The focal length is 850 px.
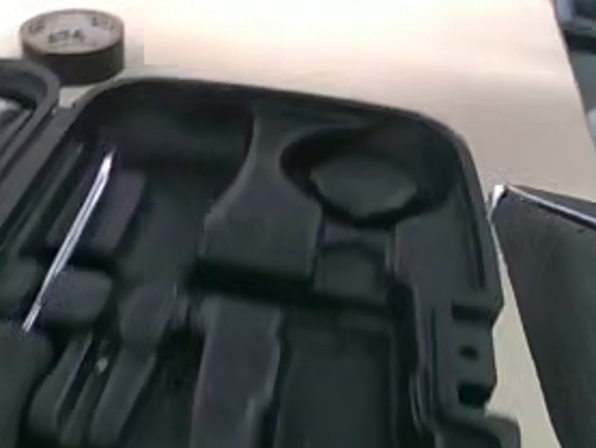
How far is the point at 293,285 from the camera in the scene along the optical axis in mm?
253

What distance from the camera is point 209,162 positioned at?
0.305 meters

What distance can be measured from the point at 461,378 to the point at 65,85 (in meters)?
0.241

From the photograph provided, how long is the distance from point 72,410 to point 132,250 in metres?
0.063

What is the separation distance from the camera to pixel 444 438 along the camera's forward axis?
20.2 centimetres

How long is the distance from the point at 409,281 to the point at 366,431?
4.6 cm

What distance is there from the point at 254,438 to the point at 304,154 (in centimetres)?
12.6

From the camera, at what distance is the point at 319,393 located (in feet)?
0.743

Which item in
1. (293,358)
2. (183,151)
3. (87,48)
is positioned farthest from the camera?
(87,48)

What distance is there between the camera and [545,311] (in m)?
0.095

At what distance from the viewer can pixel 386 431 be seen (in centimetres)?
21.8

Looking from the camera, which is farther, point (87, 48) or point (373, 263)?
point (87, 48)

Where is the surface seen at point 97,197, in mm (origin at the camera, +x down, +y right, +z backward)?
(-9, -65, -273)

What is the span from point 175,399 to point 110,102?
0.140m

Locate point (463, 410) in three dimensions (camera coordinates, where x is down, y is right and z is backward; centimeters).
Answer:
(4.2, 3.6, -20.4)

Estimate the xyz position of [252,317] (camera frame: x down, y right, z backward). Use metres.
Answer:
(0.025, -0.013, -0.229)

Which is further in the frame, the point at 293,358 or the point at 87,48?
the point at 87,48

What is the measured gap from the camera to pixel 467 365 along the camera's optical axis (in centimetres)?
21.5

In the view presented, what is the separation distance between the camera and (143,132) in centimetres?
31.4

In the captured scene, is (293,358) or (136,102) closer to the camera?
(293,358)

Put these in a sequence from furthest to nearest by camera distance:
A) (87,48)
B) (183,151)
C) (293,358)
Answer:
(87,48) > (183,151) > (293,358)

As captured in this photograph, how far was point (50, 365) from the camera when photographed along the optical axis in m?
0.212

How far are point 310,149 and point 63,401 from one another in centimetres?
13.9
